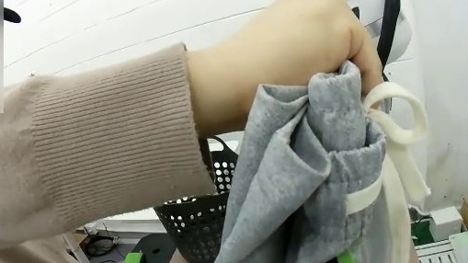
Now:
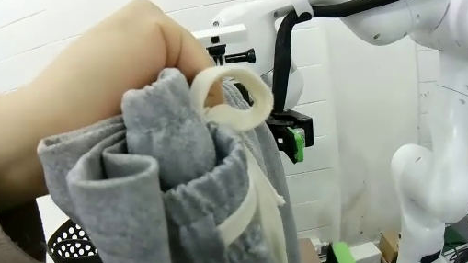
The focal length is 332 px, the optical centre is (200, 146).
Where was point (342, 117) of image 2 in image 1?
[429, 76]
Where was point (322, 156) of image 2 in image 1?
[409, 116]
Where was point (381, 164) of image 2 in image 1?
[466, 126]
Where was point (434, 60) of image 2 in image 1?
out of view
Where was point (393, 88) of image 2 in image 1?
out of view
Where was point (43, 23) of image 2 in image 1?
out of view
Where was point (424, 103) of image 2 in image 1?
out of view
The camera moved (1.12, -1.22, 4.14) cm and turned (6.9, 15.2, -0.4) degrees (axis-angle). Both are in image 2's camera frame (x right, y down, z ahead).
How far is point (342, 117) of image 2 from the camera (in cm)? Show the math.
In image 1: (429, 76)
Lens distortion: too large to triangulate
Depth ≈ 162.7 cm
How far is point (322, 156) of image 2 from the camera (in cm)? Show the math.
In image 1: (409, 116)
Lens distortion: too large to triangulate
Depth ≈ 168.9 cm
